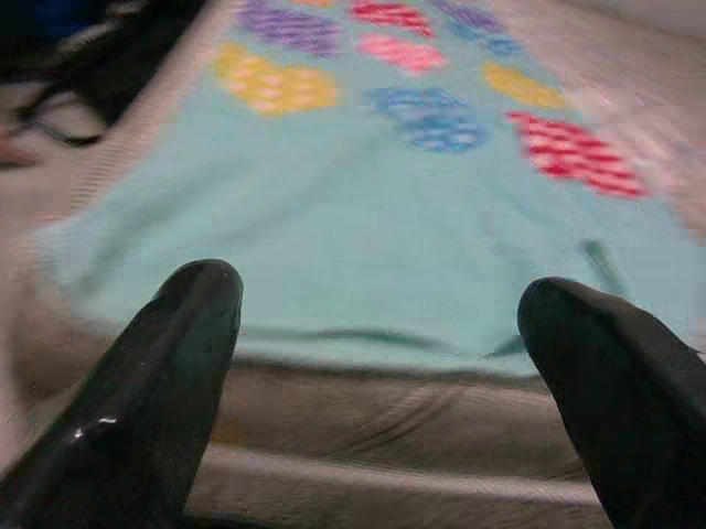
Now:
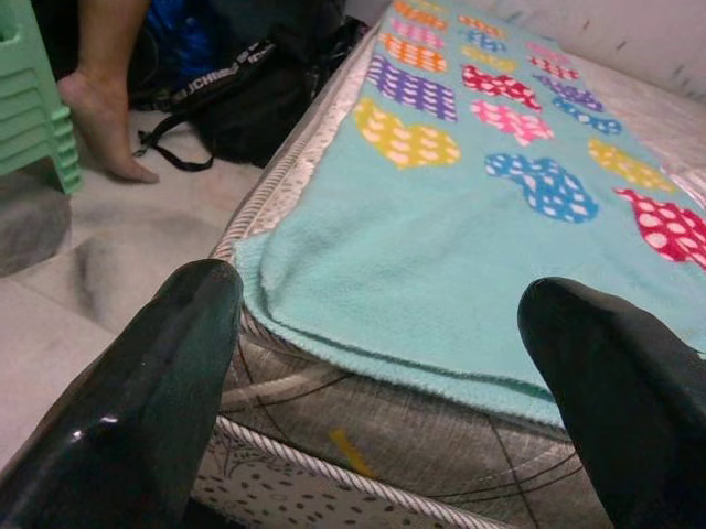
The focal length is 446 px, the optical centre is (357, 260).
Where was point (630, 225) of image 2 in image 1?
[517, 148]
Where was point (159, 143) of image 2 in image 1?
[38, 119]
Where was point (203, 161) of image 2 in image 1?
[93, 133]
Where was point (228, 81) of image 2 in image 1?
[110, 38]
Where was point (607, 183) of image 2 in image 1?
[498, 108]
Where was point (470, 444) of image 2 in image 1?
[335, 402]
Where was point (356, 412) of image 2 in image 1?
hidden
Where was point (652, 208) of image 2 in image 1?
[542, 129]
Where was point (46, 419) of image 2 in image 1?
on the gripper
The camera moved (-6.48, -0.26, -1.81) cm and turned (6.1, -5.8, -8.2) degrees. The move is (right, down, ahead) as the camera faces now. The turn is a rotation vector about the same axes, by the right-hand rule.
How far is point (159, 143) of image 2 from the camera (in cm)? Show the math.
Same point in image 1: (38, 119)
Lens distortion: small
Corrected for the turn = (38, 119) rotated by (-6.1, 5.8, 8.2) degrees = (128, 140)
Disparity in x = 128 - 159 = -31 px
Pixels from centre = 128 - 357 = -229 px
Depth = (focal length * move right - pixels from centre * move ahead) / disparity = (446 * (-6.48) - (-229) * (-1.81)) / (-31) = (-2890.08 - 414.49) / (-31) = -3304.57 / (-31) = 106.6 cm
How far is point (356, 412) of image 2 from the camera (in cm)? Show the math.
Same point in image 1: hidden, so can't triangulate
Depth by eye ≈ 24.0 cm
